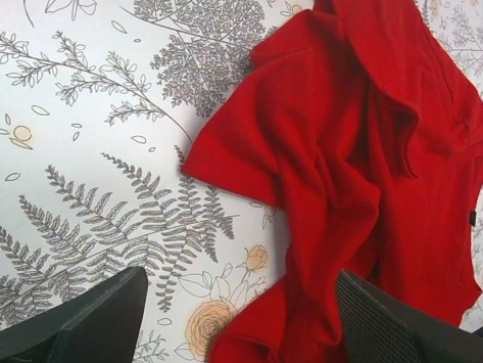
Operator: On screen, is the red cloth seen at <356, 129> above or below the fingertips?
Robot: above
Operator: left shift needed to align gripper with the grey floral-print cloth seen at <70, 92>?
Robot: yes
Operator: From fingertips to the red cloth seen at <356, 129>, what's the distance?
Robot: 19.1 cm
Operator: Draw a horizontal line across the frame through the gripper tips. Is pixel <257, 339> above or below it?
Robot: below
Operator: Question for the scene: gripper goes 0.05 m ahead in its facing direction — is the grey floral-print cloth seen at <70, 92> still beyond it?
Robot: yes
